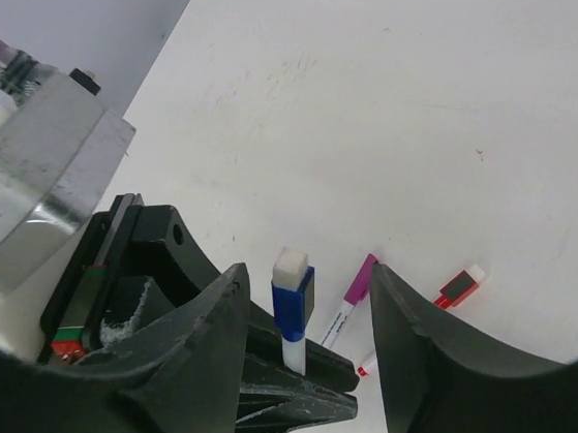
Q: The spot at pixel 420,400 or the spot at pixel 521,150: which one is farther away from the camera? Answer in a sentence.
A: In this photo, of the spot at pixel 420,400 and the spot at pixel 521,150, the more distant one is the spot at pixel 521,150.
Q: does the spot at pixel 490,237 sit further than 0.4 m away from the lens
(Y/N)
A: N
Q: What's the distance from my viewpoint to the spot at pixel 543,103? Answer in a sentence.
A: From the viewpoint of this photo, the spot at pixel 543,103 is 0.335 m away.
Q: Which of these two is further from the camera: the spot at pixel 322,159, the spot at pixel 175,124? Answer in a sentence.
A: Of the spot at pixel 322,159 and the spot at pixel 175,124, the more distant from the viewpoint is the spot at pixel 175,124.
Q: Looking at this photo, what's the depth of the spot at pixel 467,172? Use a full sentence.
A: The distance between the camera and the spot at pixel 467,172 comes out to 0.346 m.
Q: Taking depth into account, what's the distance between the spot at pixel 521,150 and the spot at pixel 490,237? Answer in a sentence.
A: The actual distance between the spot at pixel 521,150 and the spot at pixel 490,237 is close to 0.073 m.
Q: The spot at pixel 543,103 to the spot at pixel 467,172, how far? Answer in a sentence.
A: The Euclidean distance from the spot at pixel 543,103 to the spot at pixel 467,172 measures 0.078 m.
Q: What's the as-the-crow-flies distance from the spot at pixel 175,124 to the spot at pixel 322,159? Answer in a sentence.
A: distance from the spot at pixel 175,124 to the spot at pixel 322,159 is roughly 0.237 m
